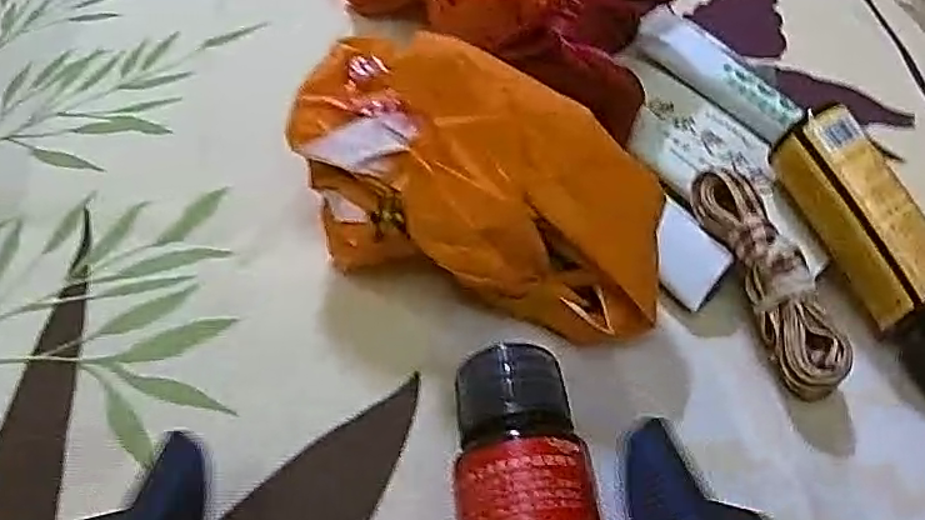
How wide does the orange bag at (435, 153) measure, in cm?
Around 3.9 cm, I'd say.

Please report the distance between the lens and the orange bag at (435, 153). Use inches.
The camera is 5.4 in from the orange bag at (435, 153).

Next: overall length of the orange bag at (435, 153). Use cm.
I make the orange bag at (435, 153) about 7.6 cm.

